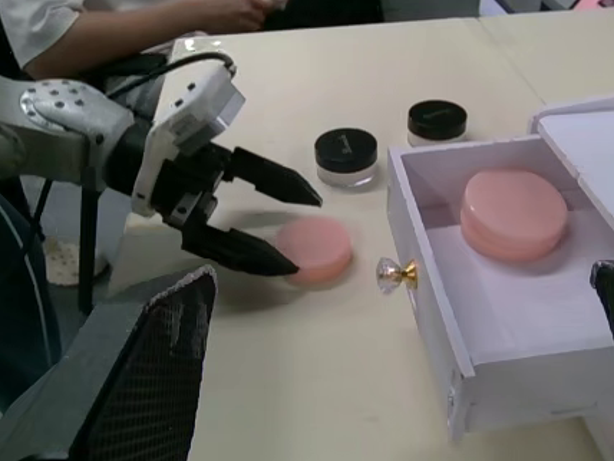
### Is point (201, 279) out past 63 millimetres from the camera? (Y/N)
Y

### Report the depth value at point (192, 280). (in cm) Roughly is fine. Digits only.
9

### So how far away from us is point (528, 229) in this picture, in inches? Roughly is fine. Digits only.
11

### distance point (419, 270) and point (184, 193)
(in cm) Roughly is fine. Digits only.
18

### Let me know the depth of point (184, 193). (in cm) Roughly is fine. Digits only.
36

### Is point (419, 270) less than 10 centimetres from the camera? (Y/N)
N

